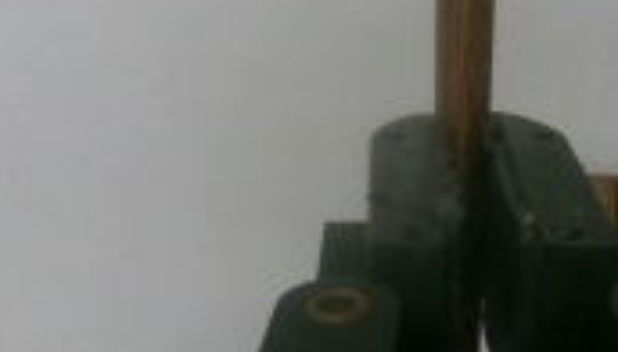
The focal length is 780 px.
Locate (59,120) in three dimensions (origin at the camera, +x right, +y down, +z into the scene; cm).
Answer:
(-6.3, -1.5, 20.7)

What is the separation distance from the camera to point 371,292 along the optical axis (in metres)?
0.073

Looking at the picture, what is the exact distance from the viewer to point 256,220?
195 millimetres

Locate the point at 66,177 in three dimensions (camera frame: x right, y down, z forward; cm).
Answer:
(-6.0, 0.0, 20.4)

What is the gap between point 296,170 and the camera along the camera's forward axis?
0.644ft

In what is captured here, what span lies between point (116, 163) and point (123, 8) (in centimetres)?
4.2

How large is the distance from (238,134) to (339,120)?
0.026m

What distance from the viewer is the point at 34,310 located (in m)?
0.199

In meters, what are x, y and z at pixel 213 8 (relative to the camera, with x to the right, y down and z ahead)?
(-0.025, -0.044, 0.207)

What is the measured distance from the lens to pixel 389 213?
3.16 inches

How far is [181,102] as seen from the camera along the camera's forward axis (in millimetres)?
204

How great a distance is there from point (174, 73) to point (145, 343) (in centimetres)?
6.7

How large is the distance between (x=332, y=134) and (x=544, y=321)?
0.125 m

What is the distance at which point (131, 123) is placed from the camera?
20.4cm

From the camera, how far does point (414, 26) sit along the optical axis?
19.9cm

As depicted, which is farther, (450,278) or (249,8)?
(249,8)

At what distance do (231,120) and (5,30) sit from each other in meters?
0.067

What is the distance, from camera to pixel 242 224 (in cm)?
19.6

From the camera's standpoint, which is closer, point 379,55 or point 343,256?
point 343,256
